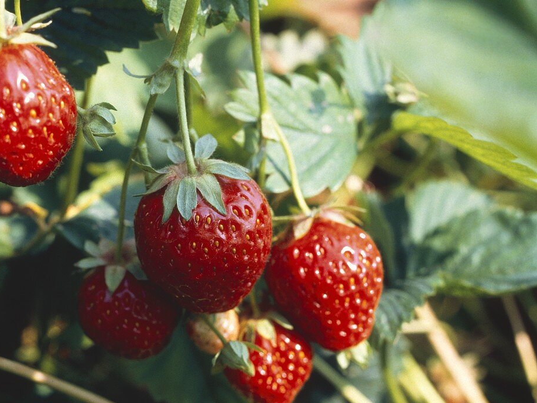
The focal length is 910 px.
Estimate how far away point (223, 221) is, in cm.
21.5
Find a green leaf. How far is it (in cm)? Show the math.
Pixel: (304, 129)
Edges: (246, 71), (342, 181)
Span in pixels = √((342 - 246)² + (181 - 71)²) = 146 px
True span ≈ 4.6 cm
Depth = focal length · true span / span in pixels = 910 · 4.6 / 146 = 28.7 cm
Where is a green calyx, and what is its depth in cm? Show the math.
Pixel: (194, 183)
Edges: (144, 194), (240, 166)
Span in pixels = √((240 - 144)² + (194 - 166)²) = 100 px
True span ≈ 2.4 cm
Depth = focal length · true span / span in pixels = 910 · 2.4 / 100 = 21.8 cm
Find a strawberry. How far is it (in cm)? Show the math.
Pixel: (204, 232)
Edges: (198, 140), (209, 312)
Span in pixels = √((209 - 198)² + (312 - 140)²) = 172 px
True span ≈ 4.1 cm
Depth = focal length · true span / span in pixels = 910 · 4.1 / 172 = 21.7 cm
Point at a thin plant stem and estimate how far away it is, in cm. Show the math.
Pixel: (127, 173)
Edges: (115, 258), (152, 94)
Span in pixels = √((152 - 115)² + (258 - 94)²) = 168 px
True span ≈ 4.1 cm
Depth = focal length · true span / span in pixels = 910 · 4.1 / 168 = 22.2 cm
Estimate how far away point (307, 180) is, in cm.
27.9
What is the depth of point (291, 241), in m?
0.247
